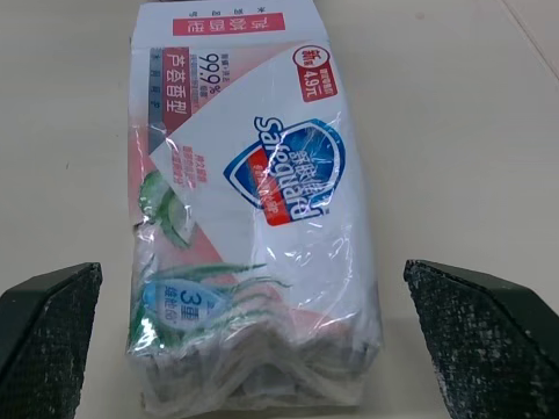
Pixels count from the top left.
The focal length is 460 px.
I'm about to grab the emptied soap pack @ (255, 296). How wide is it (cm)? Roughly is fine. Around 5 cm
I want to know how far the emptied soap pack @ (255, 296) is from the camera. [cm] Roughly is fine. Around 9 cm
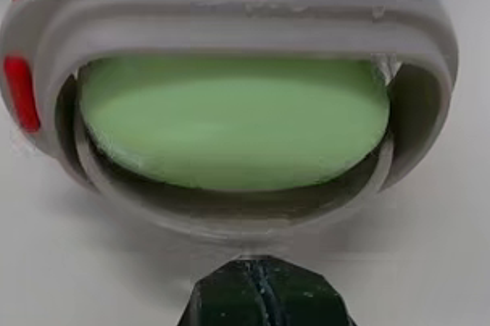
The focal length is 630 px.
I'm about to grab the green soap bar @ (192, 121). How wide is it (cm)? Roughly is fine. Around 2 cm
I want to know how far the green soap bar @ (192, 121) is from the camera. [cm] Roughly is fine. Around 9 cm
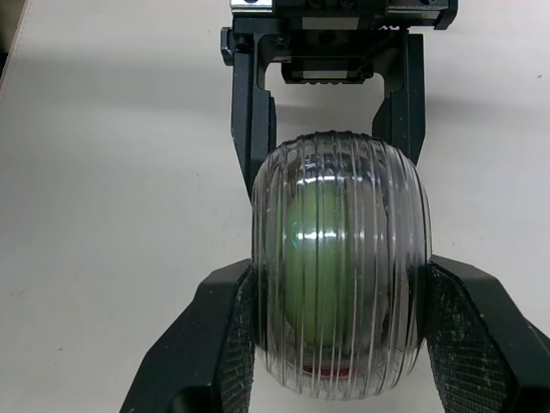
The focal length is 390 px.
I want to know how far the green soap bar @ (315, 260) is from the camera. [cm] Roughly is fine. Around 8 cm
